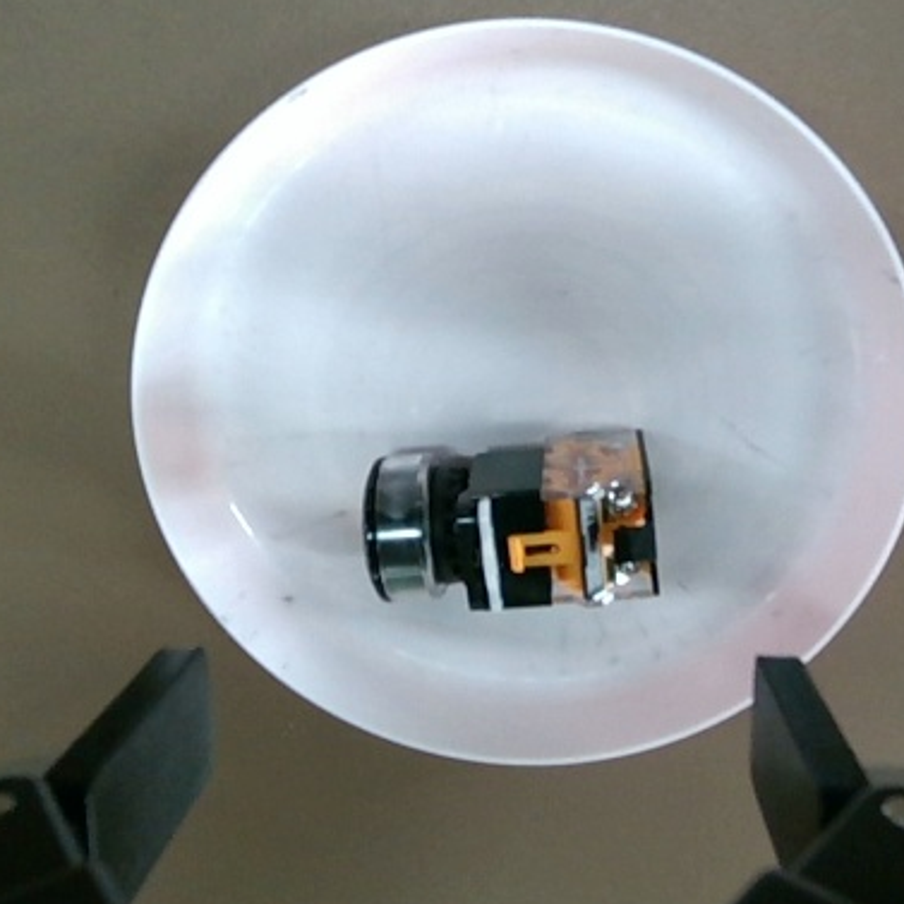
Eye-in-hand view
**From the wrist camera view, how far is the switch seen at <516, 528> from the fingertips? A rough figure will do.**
approximately 5 centimeters

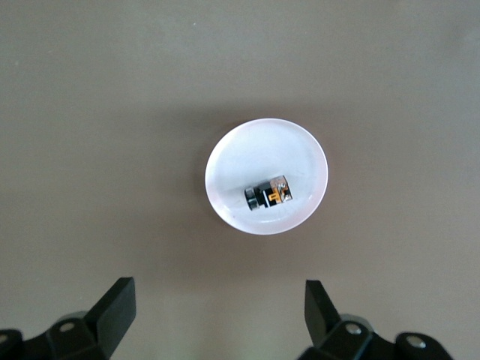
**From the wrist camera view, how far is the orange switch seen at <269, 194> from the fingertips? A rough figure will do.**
approximately 27 centimeters

